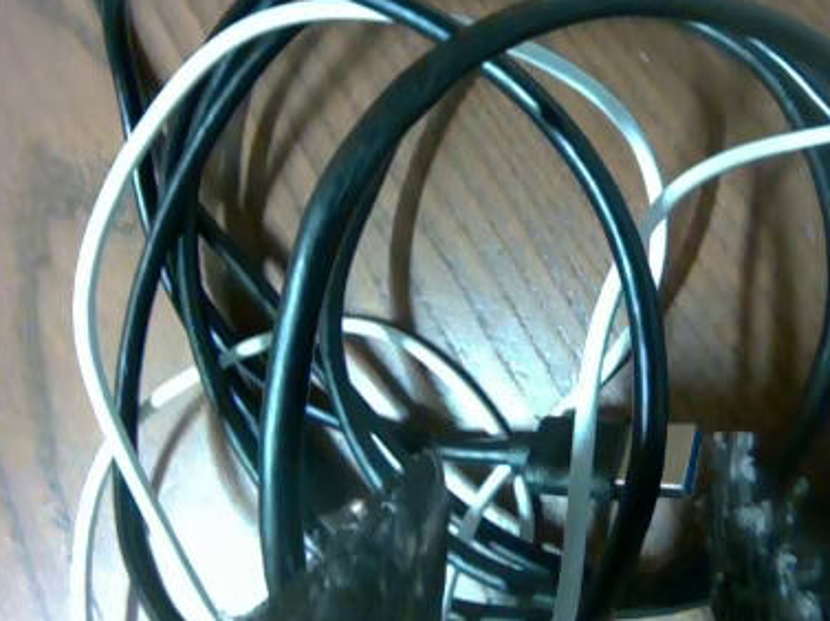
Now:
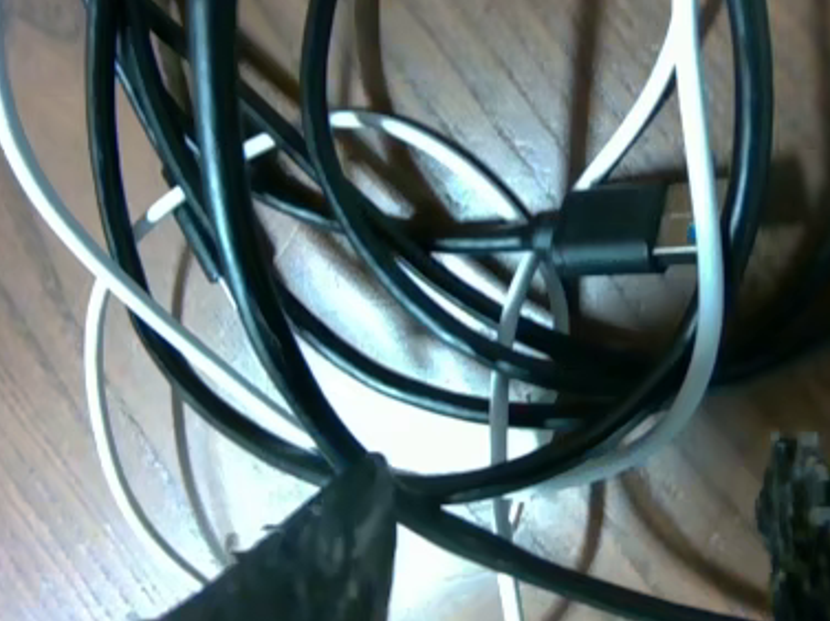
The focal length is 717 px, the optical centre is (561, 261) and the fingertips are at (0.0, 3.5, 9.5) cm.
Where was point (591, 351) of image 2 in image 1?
[546, 557]
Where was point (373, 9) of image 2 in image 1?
[406, 242]
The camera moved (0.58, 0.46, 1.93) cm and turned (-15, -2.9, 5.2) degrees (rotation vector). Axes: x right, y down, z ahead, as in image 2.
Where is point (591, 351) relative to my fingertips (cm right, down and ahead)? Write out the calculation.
Match in image 1: (546, 557)
Lens distortion: small
Without the rotation = (546, 557) rotated by (15, 2.9, -5.2) degrees = (599, 353)
Disparity in x = 599 − 591 = 8 px, too small to triangulate
Depth ≈ 12.3 cm
Right of the camera = (x − centre x) × depth / focal length = (591 − 561) × 12.3 / 717 = 0.5 cm
Down from the camera = (y − centre y) × depth / focal length = (351 − 261) × 12.3 / 717 = 1.5 cm
From the fingertips = (right, down, depth) − fingertips = (0.5, 1.5, 12.3) − (0.0, 3.5, 9.5) = (0.5, -2.0, 2.8) cm
Is that point where the fingertips would close? no
